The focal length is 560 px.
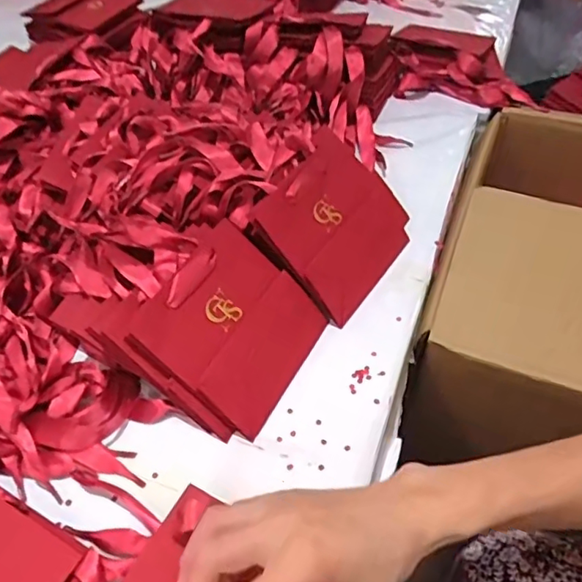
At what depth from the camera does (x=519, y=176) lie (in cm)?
73.2

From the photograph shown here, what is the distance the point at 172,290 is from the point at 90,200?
0.185 metres

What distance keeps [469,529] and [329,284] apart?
10.10 inches

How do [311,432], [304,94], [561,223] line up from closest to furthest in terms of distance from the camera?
[311,432] < [561,223] < [304,94]

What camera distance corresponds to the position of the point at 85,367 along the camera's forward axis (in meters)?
0.479

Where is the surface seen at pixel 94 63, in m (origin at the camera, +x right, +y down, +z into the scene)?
(-0.256, -0.297, 0.729)

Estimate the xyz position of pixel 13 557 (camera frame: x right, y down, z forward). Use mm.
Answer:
(-185, 178, 372)

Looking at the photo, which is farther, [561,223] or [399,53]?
[399,53]

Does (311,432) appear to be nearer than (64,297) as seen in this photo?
Yes

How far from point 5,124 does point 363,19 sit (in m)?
0.519

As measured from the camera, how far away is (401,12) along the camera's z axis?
96.3 cm

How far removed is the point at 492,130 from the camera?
28.55 inches

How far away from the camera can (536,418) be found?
504mm

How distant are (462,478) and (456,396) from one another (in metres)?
0.201

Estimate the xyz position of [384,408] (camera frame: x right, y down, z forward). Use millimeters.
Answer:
(79, 99, 471)

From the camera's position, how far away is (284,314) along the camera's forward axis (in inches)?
20.14

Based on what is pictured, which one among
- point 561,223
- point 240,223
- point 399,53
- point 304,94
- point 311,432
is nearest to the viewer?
point 311,432

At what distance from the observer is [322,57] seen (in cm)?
67.6

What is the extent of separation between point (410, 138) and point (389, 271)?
221 mm

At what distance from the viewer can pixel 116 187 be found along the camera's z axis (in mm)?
566

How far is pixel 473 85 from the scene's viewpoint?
0.764m

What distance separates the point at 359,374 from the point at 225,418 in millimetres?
126

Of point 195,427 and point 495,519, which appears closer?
point 495,519
